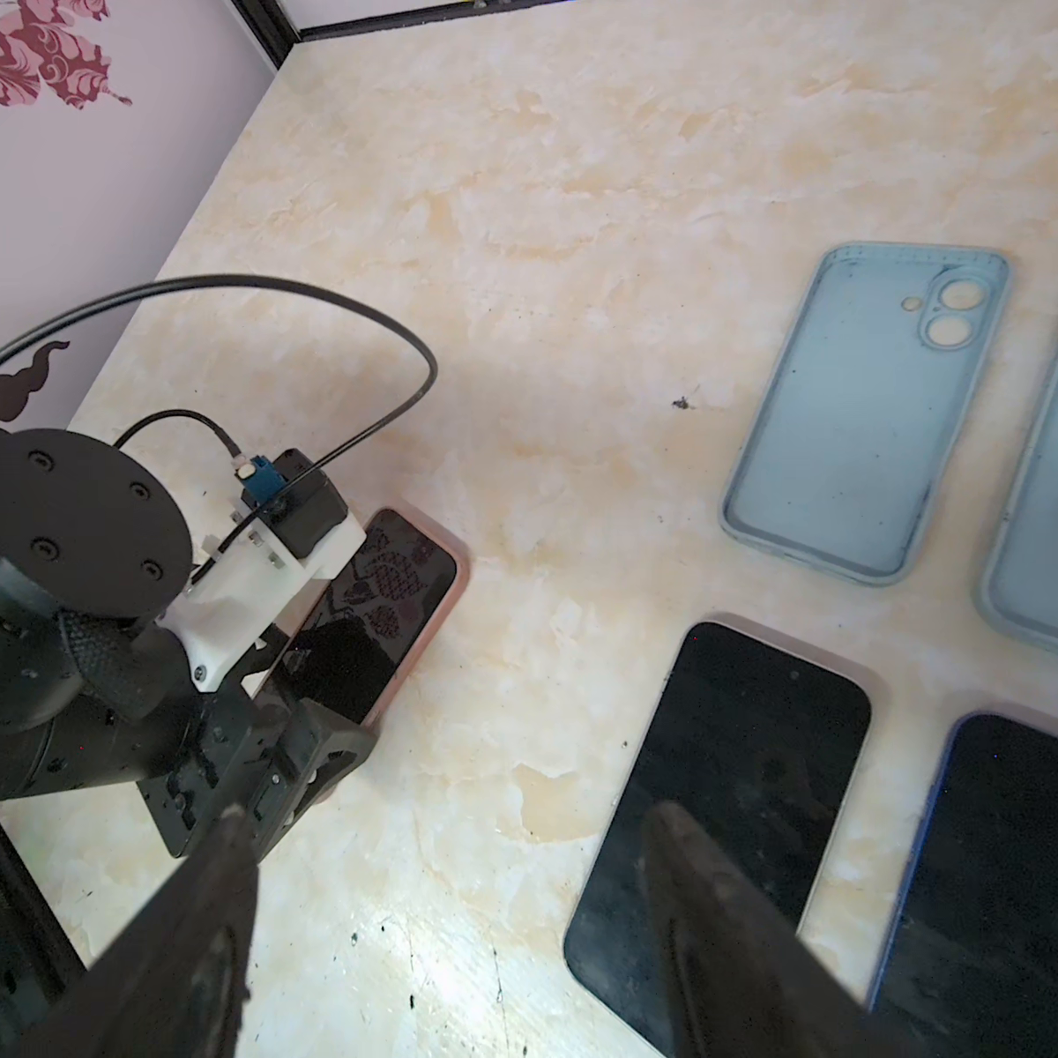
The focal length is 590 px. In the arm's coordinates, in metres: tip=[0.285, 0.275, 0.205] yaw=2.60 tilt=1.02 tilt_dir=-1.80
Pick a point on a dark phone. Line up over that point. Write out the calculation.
Dark phone: at (351, 648)
Where the gripper would land: (644, 833)
Error right in the image ~ -0.143 m
Error up in the image ~ 0.085 m
Image right, in the arm's axes = (cos(yaw), sin(yaw)) = (cos(2.60), sin(2.60)) = (-0.857, 0.516)
Image up, in the arm's axes = (-sin(yaw), cos(yaw)) = (-0.516, -0.857)
Move = error right * image right + error up * image up = -0.143 * (-0.857, 0.516) + 0.085 * (-0.516, -0.857) = (0.079, -0.147) m
Goal = tip + move = (0.285, 0.275) + (0.079, -0.147) = (0.364, 0.128) m
Distance to move = sqrt(0.079**2 + (-0.147)**2) = 0.167 m
Lined up to begin with (within 0.02 m)? 0.167 >= 0.02, so no
